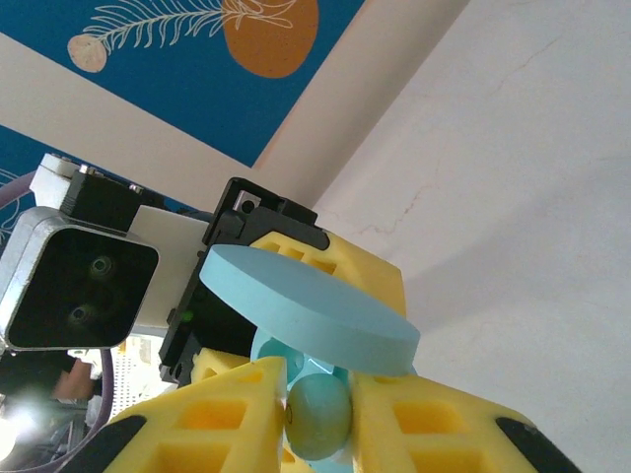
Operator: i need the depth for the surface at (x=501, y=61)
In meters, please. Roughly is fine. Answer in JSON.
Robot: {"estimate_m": 0.54}
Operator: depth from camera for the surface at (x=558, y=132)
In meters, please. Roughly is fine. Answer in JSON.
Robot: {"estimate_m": 0.45}
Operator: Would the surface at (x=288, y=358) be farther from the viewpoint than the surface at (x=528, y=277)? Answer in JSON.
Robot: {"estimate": false}
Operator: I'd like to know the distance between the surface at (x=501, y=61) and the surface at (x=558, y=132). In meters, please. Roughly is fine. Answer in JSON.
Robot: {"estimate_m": 0.16}
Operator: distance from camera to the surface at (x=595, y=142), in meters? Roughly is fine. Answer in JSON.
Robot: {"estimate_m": 0.41}
